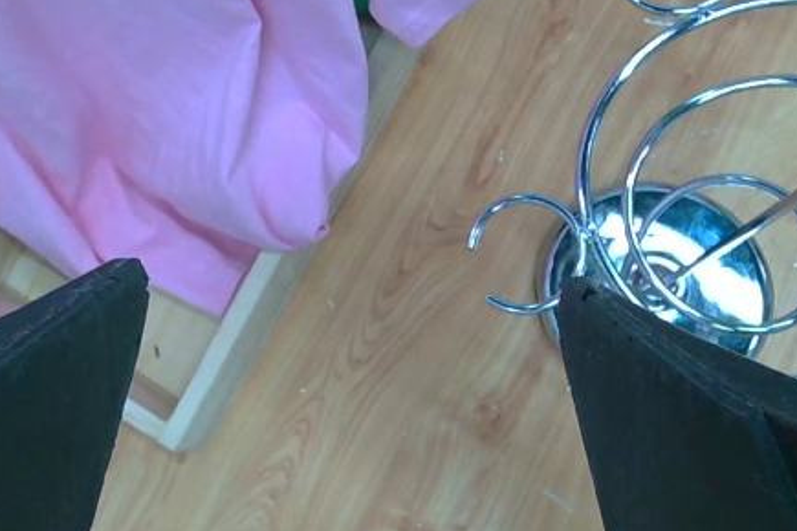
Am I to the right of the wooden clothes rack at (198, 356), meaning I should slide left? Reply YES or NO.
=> YES
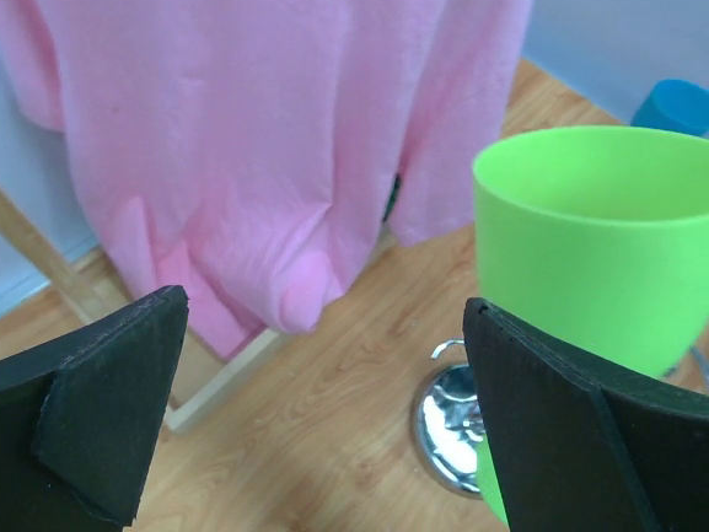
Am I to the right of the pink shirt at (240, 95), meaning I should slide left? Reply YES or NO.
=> YES
